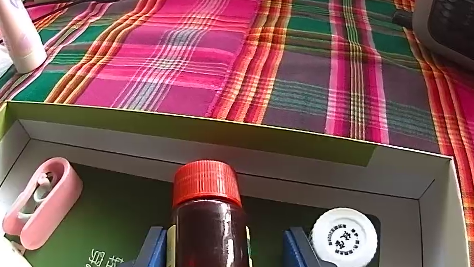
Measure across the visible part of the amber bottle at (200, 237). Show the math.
Physical span ~ 2.8 cm
Endpoints: (169, 241), (248, 233)
Span in the image = sqrt((248 - 169)**2 + (241 - 233)**2) = 79 px
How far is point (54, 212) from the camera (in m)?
0.136
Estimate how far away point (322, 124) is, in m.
0.173
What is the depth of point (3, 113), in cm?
15.5
